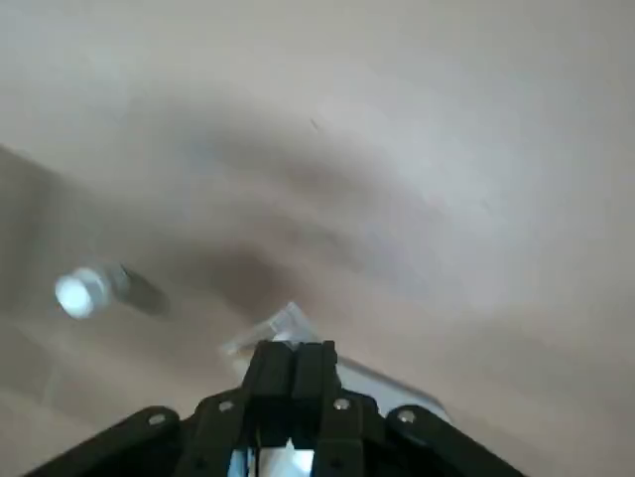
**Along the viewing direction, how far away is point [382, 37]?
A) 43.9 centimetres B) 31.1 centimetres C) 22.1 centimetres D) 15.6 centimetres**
B

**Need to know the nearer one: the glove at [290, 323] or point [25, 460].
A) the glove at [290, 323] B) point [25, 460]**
A

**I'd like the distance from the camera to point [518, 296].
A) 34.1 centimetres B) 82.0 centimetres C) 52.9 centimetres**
A

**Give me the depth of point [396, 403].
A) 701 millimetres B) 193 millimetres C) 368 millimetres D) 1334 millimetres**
C

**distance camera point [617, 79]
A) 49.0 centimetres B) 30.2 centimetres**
B

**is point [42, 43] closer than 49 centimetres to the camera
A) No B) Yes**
B

